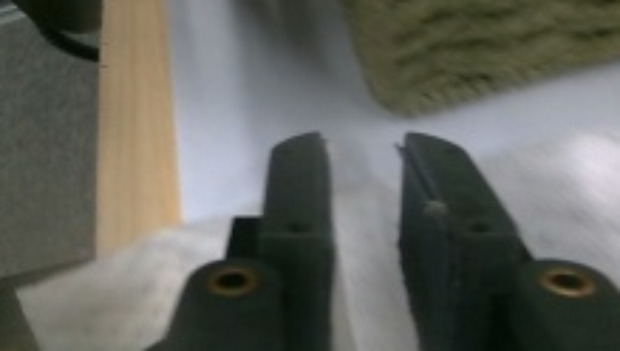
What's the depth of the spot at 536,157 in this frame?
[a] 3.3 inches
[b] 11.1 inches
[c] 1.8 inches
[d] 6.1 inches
[d]
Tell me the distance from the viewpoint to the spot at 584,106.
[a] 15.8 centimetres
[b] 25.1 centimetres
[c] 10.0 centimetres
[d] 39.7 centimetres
[a]
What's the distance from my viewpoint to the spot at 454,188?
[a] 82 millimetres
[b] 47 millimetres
[a]
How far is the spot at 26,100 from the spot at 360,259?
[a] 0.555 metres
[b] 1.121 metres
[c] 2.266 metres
[b]
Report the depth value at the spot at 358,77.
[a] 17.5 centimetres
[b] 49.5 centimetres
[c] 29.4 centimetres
[a]
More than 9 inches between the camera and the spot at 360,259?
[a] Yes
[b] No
[b]
